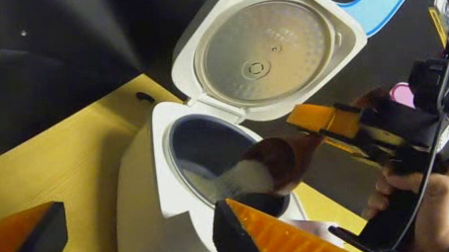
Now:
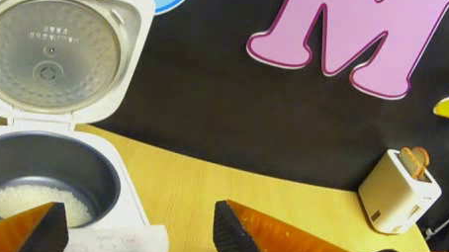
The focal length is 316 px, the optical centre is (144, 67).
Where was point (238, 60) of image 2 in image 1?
[372, 100]
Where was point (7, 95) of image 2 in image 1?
[205, 76]
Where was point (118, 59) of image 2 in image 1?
[314, 74]
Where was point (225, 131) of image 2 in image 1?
[330, 155]
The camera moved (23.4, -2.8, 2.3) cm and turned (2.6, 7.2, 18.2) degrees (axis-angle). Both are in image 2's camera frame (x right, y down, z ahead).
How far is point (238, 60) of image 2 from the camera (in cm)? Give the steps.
In image 1: (372, 100)
Lens distortion: too large to triangulate
Estimated depth ≈ 53.0 cm
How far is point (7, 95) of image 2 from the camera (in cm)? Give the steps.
In image 1: (205, 76)
Lens distortion: too large to triangulate
Estimated depth ≈ 42.6 cm
